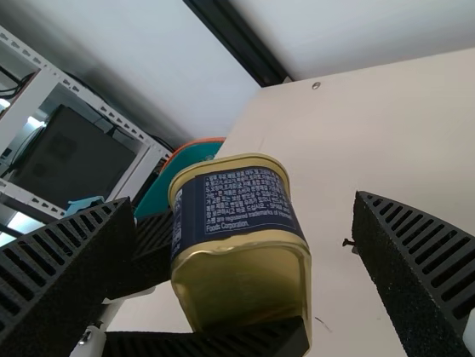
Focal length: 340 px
Question: How much length does the can have? Reply in plain English.
Answer: Roughly 7.2 cm.

Question: What is the depth value of the can? Reply in plain English.
Answer: The can sits about 11.6 cm away.

Question: how wide is the can, more than 2 cm? Return a boolean.
Answer: true

